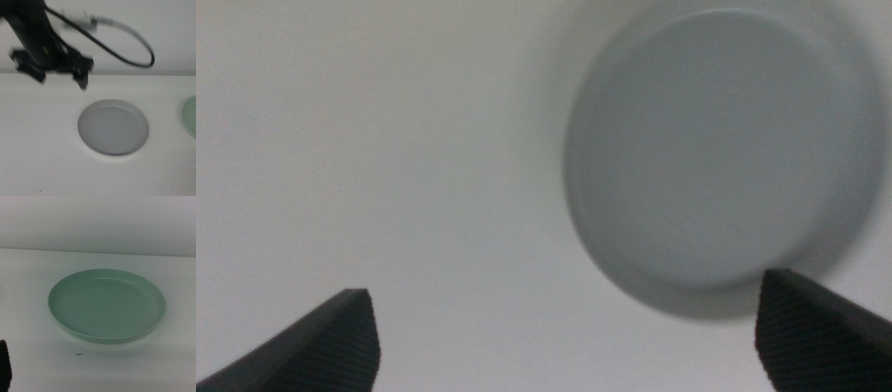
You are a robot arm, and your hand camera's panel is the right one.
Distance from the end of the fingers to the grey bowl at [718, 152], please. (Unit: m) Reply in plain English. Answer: Straight-line range from the fingertips to the grey bowl at [718, 152]: 0.208 m.
